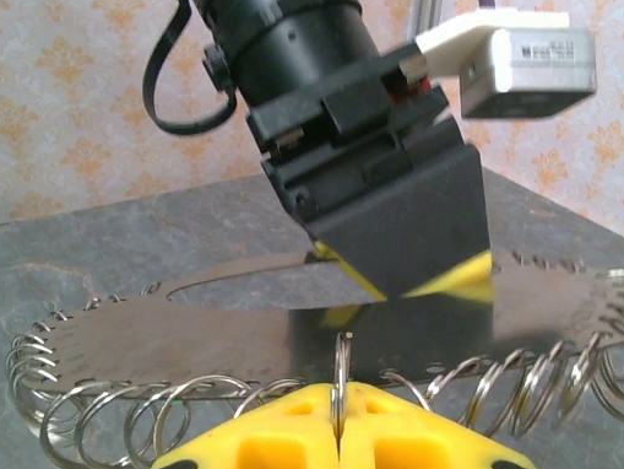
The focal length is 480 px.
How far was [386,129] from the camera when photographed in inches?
6.07

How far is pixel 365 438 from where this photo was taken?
0.07 meters

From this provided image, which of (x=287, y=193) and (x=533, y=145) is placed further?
(x=533, y=145)

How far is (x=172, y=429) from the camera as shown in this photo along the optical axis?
13.31 inches

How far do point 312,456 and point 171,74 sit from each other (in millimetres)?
657

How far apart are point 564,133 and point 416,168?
0.58 m

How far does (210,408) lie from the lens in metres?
0.35

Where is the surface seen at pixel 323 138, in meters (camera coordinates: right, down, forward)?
(0.004, -0.032, 0.157)

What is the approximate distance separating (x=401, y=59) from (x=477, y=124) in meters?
0.67

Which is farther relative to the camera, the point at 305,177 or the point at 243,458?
the point at 305,177

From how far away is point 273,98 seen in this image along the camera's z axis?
168 mm

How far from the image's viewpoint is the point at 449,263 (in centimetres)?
15.2

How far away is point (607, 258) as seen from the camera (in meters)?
0.53

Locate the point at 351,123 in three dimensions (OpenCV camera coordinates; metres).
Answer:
(0.012, -0.033, 0.143)

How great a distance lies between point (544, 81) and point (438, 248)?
80 mm

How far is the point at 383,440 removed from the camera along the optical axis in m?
0.07

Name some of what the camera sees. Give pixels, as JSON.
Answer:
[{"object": "ring-edged metal plate", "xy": [168, 335]}]

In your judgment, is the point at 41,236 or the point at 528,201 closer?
the point at 41,236
